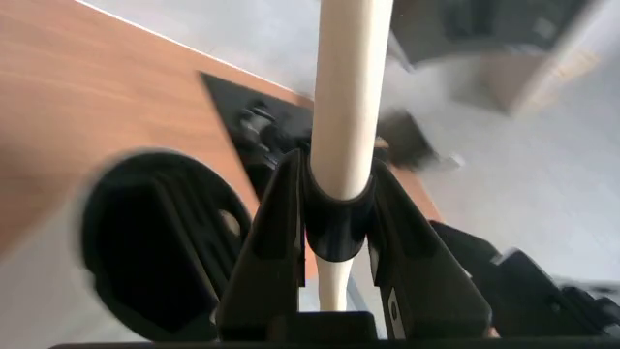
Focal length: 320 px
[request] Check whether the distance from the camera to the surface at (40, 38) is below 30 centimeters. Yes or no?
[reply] No.
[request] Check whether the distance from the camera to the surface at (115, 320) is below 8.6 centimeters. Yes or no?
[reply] No.
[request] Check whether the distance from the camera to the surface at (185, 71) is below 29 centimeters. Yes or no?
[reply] No.
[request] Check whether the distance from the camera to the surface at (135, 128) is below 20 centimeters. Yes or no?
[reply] No.
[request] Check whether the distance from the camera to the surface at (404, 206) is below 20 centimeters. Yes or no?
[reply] Yes.
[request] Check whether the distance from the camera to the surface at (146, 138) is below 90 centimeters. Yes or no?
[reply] Yes.
